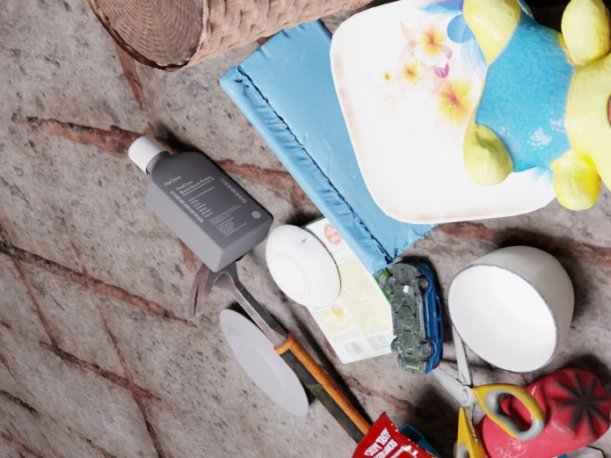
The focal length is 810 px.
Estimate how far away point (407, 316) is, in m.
0.815
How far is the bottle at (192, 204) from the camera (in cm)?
92.5
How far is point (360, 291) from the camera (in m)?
0.888
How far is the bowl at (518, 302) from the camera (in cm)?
73.0
